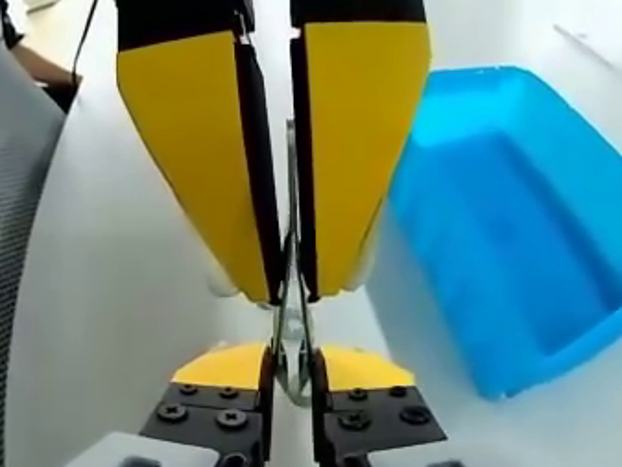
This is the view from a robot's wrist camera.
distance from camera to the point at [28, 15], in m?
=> ~2.549 meters
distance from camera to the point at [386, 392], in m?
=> ~0.086 meters
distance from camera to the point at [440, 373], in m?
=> ~0.153 meters
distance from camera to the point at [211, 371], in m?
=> ~0.092 meters
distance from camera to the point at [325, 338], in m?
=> ~0.166 meters
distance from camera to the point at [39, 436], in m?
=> ~0.127 meters
